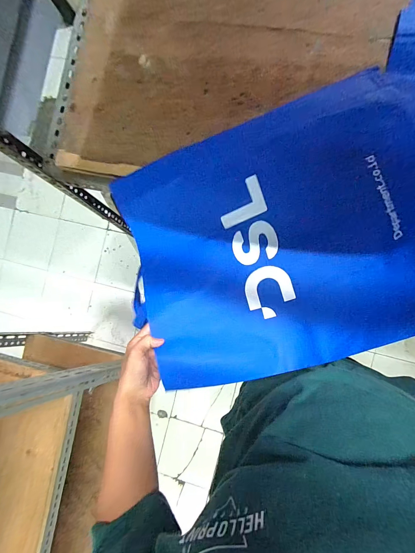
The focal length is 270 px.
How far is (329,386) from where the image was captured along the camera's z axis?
327 mm

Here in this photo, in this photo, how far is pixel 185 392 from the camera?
1.386 meters

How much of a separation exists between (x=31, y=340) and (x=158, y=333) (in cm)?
98.6

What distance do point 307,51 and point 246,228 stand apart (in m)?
0.317

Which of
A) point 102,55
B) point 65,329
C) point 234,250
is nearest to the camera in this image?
point 234,250

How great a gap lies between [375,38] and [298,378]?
1.904 ft

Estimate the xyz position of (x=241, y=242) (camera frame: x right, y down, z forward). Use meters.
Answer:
(0.066, -0.056, 0.517)

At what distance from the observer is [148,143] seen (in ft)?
1.839

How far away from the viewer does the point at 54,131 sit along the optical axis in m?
0.646

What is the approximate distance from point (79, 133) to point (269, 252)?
439 millimetres

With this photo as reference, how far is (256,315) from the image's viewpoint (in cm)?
47.5

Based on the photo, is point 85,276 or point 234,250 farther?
point 85,276

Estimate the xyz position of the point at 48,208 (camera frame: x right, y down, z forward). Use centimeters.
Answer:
(-85.4, -33.8, 162.1)

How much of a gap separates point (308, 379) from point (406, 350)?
113.0 centimetres

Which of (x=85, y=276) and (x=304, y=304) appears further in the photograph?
(x=85, y=276)

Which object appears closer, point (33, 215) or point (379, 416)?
point (379, 416)

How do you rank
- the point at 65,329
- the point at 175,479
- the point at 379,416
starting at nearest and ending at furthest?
1. the point at 379,416
2. the point at 175,479
3. the point at 65,329

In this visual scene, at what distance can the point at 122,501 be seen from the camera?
0.344m

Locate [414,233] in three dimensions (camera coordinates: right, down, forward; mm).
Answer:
(288, -54, 367)

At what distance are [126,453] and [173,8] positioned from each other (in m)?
0.779

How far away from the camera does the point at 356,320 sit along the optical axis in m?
0.392

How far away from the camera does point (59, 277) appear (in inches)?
63.20

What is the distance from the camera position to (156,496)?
345mm
